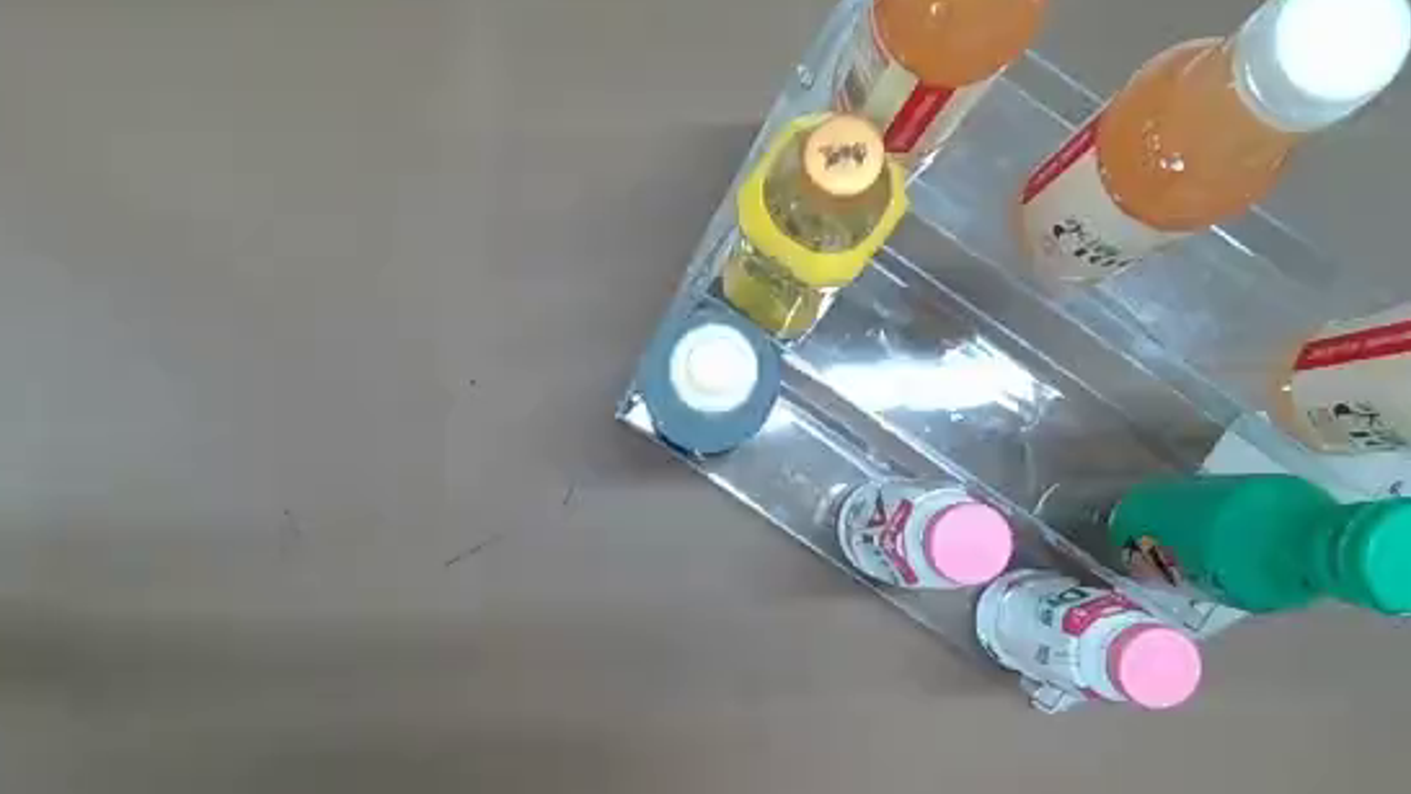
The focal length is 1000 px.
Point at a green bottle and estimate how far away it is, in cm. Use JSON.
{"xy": [1262, 544], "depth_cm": 43.5}
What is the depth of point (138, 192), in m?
0.67
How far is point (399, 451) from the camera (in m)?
0.68
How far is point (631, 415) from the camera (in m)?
0.67
